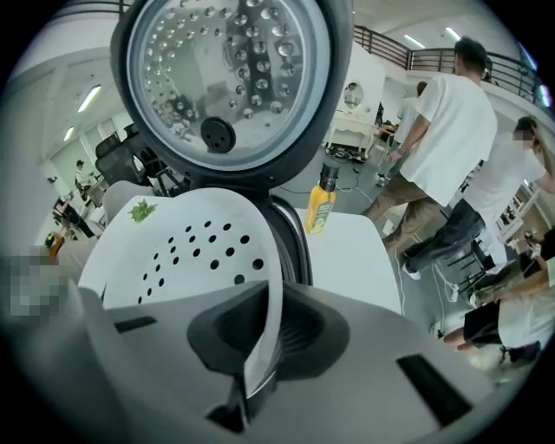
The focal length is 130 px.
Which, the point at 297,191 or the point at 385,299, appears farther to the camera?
the point at 297,191

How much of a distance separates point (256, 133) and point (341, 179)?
210.5cm

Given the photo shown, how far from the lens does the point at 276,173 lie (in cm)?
15.1

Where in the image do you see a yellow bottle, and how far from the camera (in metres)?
(322, 209), 0.296 metres

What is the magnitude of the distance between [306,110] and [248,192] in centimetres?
13.1

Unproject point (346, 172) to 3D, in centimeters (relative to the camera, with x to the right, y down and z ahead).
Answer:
(120.5, -78.6, 203.2)

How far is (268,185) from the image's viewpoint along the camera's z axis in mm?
169

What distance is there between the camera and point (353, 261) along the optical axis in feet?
1.028

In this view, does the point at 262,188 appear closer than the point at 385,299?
Yes

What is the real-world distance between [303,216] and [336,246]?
13.8 centimetres

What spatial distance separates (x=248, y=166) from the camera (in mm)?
157

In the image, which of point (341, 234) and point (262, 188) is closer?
point (262, 188)

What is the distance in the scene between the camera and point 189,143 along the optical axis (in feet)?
0.502

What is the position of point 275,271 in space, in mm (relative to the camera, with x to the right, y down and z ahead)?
(-1, 44, 102)

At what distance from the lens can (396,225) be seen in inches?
51.21

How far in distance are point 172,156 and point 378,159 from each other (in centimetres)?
379.6

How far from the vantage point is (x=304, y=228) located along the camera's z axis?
385mm

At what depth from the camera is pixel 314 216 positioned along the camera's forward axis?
1.043ft
